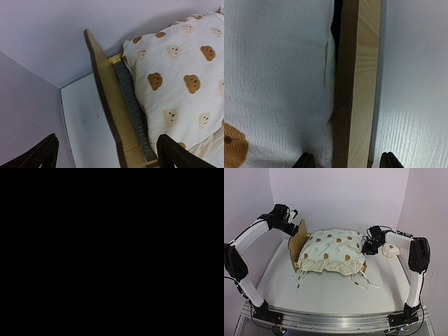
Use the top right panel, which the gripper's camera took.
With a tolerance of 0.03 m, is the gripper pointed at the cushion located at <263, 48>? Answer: No
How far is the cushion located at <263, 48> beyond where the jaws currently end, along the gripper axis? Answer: 0.016 m
